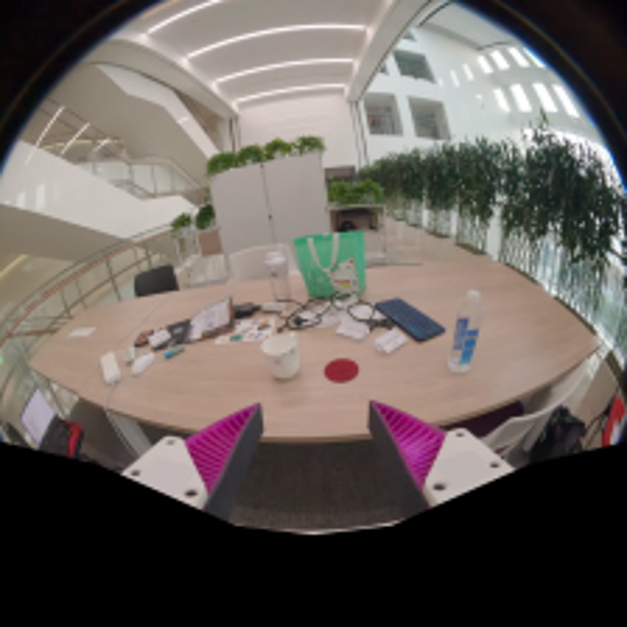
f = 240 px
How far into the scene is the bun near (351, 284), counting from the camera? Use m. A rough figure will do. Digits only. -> no bun visible
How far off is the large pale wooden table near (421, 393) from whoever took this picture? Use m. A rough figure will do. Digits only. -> 0.50
